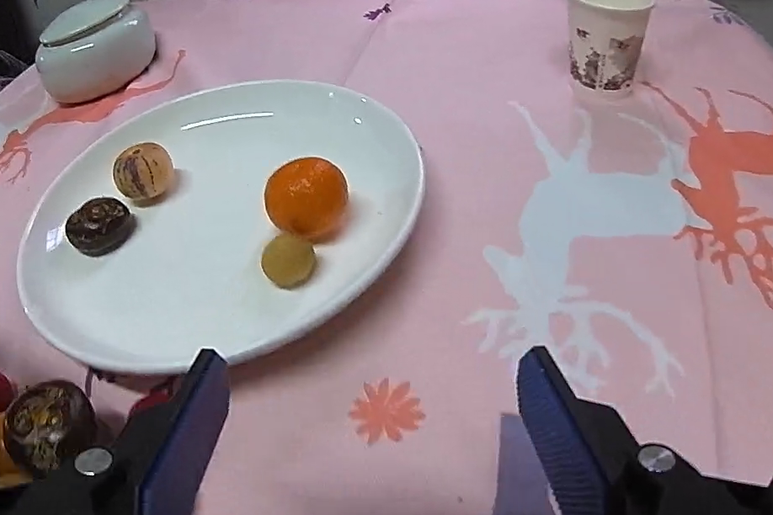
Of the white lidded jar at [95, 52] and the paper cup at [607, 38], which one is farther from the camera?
The white lidded jar.
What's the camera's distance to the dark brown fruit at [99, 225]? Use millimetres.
The depth is 290 mm.
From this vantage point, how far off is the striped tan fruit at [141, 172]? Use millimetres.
Its depth is about 309 mm.
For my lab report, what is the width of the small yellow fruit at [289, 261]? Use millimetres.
The small yellow fruit at [289, 261]: about 28 mm.
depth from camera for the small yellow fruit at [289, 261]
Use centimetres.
25.8 cm or so.
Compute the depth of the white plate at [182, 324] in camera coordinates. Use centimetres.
About 25.6 cm.
